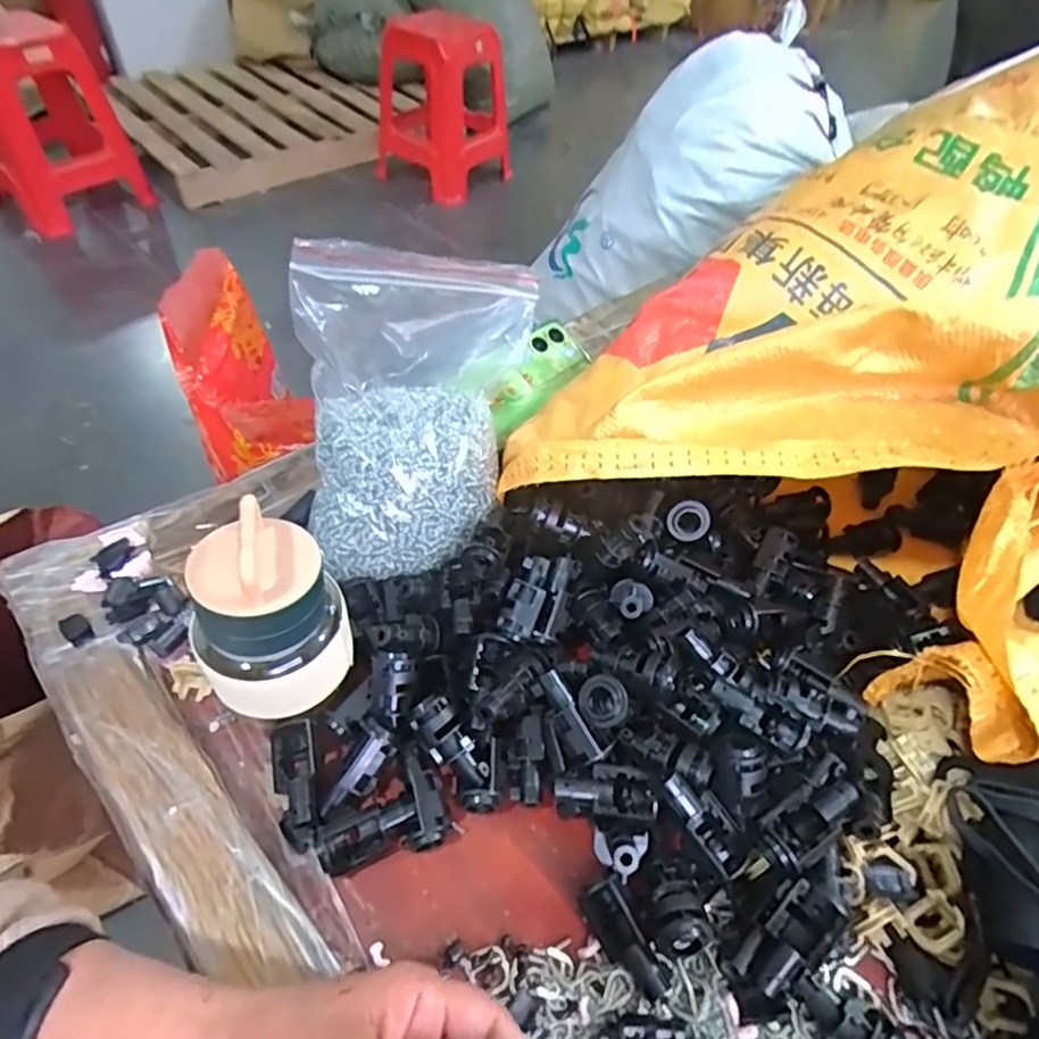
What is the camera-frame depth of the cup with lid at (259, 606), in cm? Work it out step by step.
Opposite edges: (253, 495), (253, 718)
Actual span across the view ~ 11.4 cm
Apparent span = 718 - 495 = 223 px
Focal length ~ 640 px
Distance from the camera = focal length * actual span / apparent span = 640 * 11.4 / 223 = 32.7 cm
